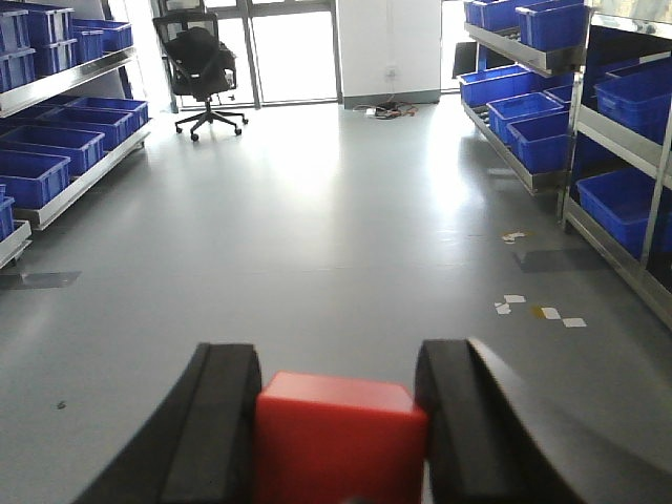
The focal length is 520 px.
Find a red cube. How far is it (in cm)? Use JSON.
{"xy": [337, 440], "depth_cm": 9.5}
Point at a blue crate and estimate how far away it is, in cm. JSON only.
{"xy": [26, 168], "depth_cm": 270.3}
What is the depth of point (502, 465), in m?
0.08
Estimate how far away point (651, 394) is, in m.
1.45
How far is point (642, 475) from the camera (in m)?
0.07
